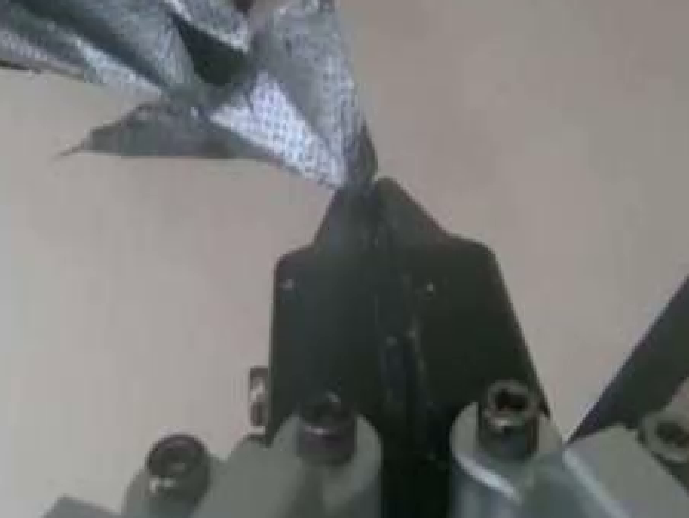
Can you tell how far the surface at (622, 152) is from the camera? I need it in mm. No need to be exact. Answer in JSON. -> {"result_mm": 455}
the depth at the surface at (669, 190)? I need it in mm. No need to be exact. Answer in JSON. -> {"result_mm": 478}
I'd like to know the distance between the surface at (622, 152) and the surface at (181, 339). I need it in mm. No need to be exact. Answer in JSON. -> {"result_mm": 285}
